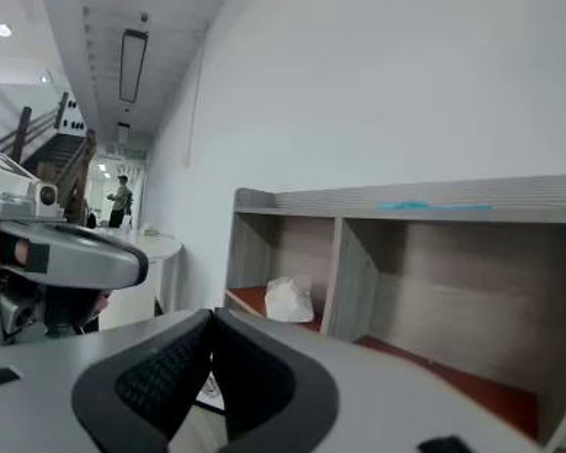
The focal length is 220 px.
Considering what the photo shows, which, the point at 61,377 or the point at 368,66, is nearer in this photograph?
the point at 61,377

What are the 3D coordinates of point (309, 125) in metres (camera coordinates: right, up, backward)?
(0.077, 0.256, -0.544)

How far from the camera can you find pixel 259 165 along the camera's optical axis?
70.7cm

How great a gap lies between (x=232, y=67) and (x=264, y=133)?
0.560 metres

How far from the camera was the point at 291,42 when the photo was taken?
0.586 meters

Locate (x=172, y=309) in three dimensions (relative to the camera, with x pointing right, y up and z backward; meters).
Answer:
(-0.770, -0.631, -1.416)

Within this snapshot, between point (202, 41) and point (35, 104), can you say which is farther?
point (35, 104)

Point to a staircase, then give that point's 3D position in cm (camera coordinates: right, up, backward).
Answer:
(45, 146), at (-488.2, 162.8, -263.8)

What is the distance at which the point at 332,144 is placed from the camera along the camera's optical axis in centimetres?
49.3

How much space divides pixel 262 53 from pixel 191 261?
1.094 metres

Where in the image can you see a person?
[121, 194]

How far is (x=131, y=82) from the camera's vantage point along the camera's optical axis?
1.468 meters

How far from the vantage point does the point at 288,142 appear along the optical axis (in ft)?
1.978

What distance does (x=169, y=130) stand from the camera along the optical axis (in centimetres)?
207.3

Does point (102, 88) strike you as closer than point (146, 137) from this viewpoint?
Yes

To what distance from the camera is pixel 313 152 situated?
536mm

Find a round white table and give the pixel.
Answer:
(166,246)

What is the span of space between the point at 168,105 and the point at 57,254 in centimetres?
320.0

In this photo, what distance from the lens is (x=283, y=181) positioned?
617mm

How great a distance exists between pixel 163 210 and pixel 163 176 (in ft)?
1.419
